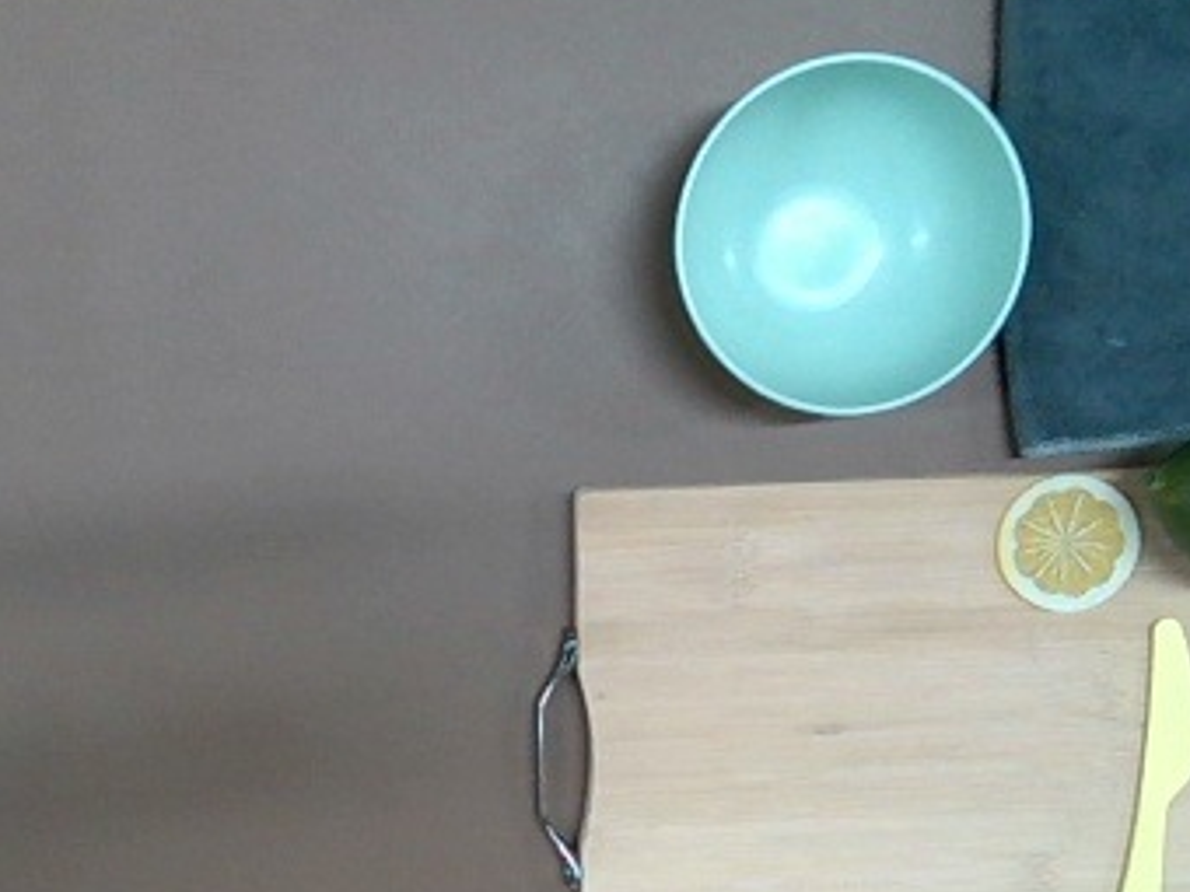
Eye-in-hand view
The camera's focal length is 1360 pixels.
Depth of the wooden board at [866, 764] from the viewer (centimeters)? 58.5 centimeters
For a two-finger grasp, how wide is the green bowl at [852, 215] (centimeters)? 13.4 centimeters
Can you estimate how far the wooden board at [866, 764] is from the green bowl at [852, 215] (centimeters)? 23.2 centimeters
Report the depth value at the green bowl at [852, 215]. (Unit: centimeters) 54.5 centimeters
